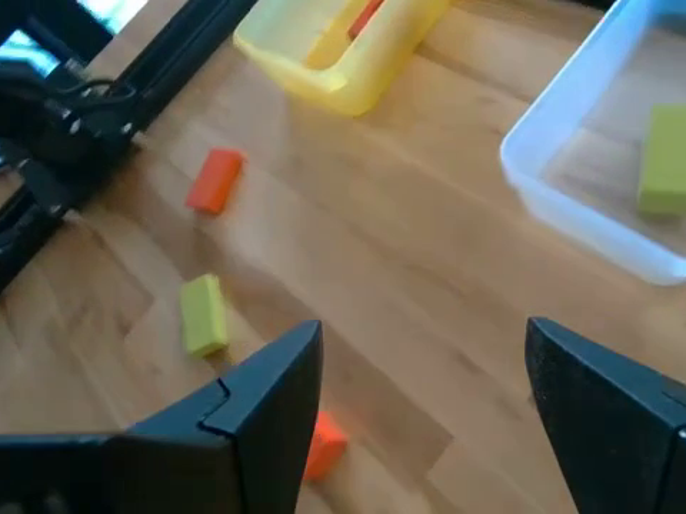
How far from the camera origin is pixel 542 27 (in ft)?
1.206

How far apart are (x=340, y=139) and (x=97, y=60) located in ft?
1.342

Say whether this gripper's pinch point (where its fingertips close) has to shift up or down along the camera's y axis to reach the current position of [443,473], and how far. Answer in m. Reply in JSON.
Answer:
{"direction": "down", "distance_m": 0.112}

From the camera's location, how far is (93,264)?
480 mm

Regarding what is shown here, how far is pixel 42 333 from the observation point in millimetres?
472

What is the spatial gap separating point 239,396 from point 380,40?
362mm

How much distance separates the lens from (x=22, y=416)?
44.0 centimetres

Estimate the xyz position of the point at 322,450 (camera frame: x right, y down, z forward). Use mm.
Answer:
(-12, 119, 284)

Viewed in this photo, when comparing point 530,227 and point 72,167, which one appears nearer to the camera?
point 530,227

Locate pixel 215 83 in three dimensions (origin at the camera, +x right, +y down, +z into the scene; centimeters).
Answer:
(-13.7, -18.8, 51.4)

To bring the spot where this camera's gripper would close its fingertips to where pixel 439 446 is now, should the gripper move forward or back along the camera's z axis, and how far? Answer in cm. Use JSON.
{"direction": "forward", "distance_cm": 17.4}

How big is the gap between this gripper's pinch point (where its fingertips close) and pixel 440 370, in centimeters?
20.3

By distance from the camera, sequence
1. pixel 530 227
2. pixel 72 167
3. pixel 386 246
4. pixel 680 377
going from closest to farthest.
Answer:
pixel 680 377 < pixel 530 227 < pixel 386 246 < pixel 72 167

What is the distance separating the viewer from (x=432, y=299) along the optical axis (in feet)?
1.047

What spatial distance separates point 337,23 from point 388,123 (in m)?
0.147

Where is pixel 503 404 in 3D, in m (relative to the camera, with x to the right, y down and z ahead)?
(0.099, 0.090, 0.275)

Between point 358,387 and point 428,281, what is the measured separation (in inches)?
3.46

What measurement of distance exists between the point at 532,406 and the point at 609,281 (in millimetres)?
91

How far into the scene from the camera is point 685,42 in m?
0.308

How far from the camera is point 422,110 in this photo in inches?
15.19

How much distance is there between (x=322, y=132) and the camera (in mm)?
422

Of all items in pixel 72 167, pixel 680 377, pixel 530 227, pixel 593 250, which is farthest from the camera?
pixel 72 167

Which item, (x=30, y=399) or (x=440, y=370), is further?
(x=30, y=399)

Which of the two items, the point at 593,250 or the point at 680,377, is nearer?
the point at 680,377

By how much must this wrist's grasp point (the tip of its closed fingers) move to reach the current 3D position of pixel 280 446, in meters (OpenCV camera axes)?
(-0.030, 0.012, -0.031)

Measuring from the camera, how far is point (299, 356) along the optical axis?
8.6 cm

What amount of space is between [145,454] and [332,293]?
0.312 meters
